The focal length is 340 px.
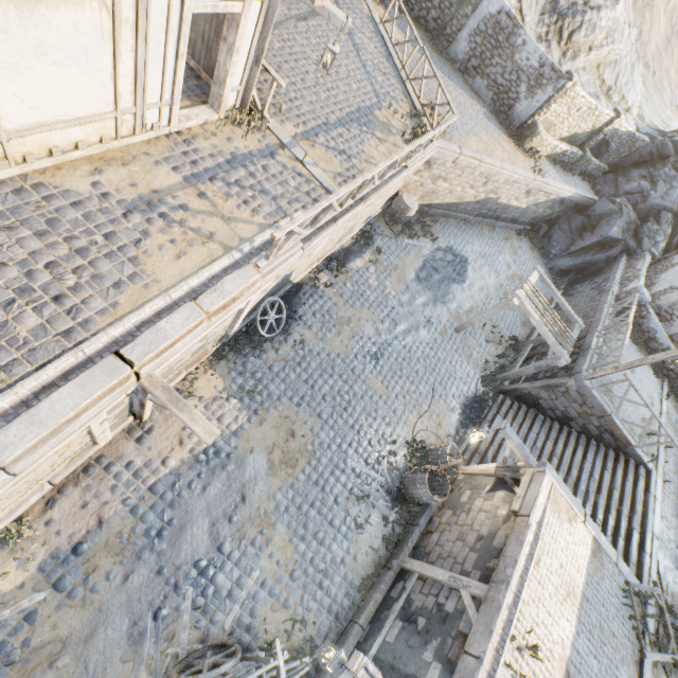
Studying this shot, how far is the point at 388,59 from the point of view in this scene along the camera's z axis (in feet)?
46.5

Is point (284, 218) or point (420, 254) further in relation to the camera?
point (420, 254)

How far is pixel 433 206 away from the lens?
55.7ft

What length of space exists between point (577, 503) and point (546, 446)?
3504 mm

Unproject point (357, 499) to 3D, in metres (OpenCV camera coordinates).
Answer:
(0.52, 4.47, 9.44)

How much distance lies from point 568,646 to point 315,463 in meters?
6.65

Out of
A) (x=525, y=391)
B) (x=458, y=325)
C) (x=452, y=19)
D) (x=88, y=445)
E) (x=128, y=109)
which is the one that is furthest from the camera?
(x=452, y=19)

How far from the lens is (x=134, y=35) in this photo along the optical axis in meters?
5.12

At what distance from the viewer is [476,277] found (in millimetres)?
17312

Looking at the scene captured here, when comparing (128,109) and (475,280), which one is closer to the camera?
(128,109)

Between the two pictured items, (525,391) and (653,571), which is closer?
(653,571)

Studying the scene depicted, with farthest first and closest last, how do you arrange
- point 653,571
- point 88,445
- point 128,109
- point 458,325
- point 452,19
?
point 452,19
point 458,325
point 653,571
point 88,445
point 128,109

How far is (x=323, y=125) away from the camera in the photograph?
10000 mm

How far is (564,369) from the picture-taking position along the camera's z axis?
1325 centimetres

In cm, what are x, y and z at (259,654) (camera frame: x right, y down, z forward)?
(-156, 615, 662)

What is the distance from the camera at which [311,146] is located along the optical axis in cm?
934

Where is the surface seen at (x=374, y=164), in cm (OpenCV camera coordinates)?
(110, -542, 1055)

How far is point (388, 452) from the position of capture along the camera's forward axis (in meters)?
10.6

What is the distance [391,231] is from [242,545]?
13.0 meters

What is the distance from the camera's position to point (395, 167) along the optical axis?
10383 mm

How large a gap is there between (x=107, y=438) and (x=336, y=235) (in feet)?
26.5

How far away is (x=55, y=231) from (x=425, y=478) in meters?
9.89

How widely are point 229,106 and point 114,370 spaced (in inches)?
265
